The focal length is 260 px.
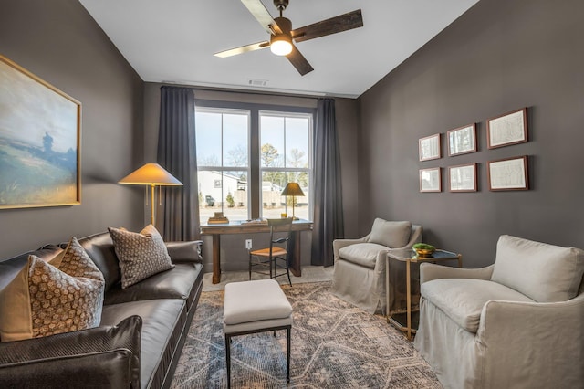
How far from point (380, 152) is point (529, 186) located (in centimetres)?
207

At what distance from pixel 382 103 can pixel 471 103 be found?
1.53 meters

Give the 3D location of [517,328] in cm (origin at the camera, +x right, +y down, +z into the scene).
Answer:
(117, 69, 135)

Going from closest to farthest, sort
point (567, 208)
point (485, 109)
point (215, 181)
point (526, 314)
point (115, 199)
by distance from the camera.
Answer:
point (526, 314) < point (567, 208) < point (485, 109) < point (115, 199) < point (215, 181)

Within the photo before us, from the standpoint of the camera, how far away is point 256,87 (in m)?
4.02

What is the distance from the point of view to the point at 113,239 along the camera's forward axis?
1979 millimetres

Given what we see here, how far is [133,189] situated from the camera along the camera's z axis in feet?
11.6

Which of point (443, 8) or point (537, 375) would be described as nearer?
point (537, 375)

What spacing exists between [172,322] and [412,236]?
8.19 ft

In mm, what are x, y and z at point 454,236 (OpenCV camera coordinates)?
(1628, 424, 2602)

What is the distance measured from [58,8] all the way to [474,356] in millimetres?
3616

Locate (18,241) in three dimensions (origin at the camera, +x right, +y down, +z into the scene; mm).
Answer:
(-1720, 296, 1638)

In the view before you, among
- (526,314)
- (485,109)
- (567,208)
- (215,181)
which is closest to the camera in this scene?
(526,314)

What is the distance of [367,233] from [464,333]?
109 inches

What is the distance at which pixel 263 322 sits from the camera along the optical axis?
5.24 ft

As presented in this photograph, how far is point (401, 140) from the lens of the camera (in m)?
3.42

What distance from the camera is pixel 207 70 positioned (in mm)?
3463

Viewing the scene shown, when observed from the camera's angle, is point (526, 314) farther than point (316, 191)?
No

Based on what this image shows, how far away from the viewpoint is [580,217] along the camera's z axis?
165cm

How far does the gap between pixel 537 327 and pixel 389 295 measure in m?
1.17

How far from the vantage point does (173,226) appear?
12.3 feet

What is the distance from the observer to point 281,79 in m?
3.76

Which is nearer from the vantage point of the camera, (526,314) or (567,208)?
(526,314)
